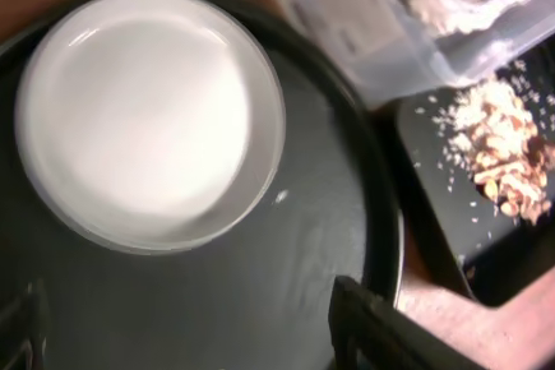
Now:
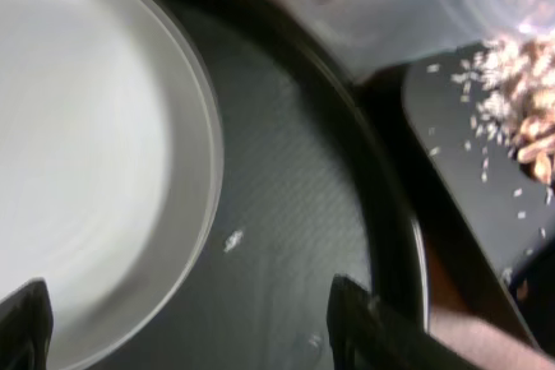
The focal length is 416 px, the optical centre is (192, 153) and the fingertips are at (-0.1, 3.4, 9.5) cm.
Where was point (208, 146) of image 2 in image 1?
[276, 133]
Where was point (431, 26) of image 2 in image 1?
[415, 77]
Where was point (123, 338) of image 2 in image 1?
[208, 237]
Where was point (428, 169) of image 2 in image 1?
[412, 175]
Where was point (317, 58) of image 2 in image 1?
[345, 91]
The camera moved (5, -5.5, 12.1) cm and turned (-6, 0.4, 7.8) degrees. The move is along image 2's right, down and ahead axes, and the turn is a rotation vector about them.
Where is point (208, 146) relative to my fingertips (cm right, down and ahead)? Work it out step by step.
In image 1: (276, 133)
Lens distortion: small
With the camera's turn undone = (276, 133) rotated by (6, -0.4, -7.8) degrees = (267, 78)
Disparity in y = 78 - 146 = -68 px
Pixels from centre = 78 - 153 = -75 px
Depth = (focal length * move down - pixels from centre * move ahead) / disparity = (416 * (-5.5) - (-75) * 12.1) / (-68) = (-2288 - (-907.5)) / (-68) = -1380.5 / (-68) = 20.3 cm
Right of the camera = (x - centre x) * depth / focal length = (208 - 192) * 20.3 / 416 = 0.8 cm
Down from the camera = (y - centre y) * depth / focal length = (146 - 153) * 20.3 / 416 = -0.3 cm
From the fingertips = (right, down, depth) - fingertips = (0.8, -0.3, 20.3) - (-0.1, 3.4, 9.5) = (0.9, -3.7, 10.8) cm
Between the fingers? no
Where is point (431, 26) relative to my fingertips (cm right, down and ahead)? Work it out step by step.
In image 1: (415, 77)
Lens distortion: small
With the camera's turn undone = (415, 77) rotated by (6, -0.4, -7.8) degrees = (402, 1)
Disparity in x = 402 - 431 = -29 px
Pixels from centre = 402 - 192 = 210 px
Depth = (focal length * move right - pixels from centre * move ahead) / disparity = (416 * 5 - 210 * 12.1) / (-29) = (2080 - 2541) / (-29) = -461 / (-29) = 15.9 cm
Right of the camera ~ 9.3 cm
Down from the camera ~ -4.9 cm
From the fingertips = (right, down, depth) - fingertips = (9.3, -4.9, 15.9) - (-0.1, 3.4, 9.5) = (9.4, -8.3, 6.4) cm
Between the fingers? no
